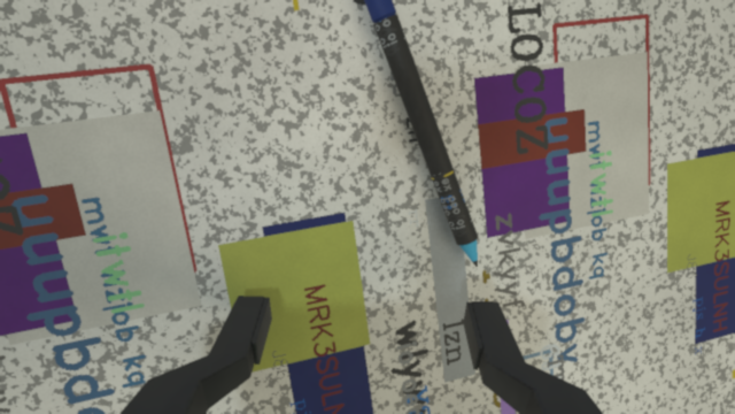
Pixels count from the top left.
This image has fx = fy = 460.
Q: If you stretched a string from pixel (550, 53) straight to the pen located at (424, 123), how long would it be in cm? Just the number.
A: 6
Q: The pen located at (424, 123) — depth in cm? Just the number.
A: 15
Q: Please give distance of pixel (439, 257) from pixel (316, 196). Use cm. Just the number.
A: 5
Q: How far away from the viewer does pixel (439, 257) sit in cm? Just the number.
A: 17
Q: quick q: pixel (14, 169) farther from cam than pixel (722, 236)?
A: No
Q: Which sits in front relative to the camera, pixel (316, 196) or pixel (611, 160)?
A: pixel (316, 196)
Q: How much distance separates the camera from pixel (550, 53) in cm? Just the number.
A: 17
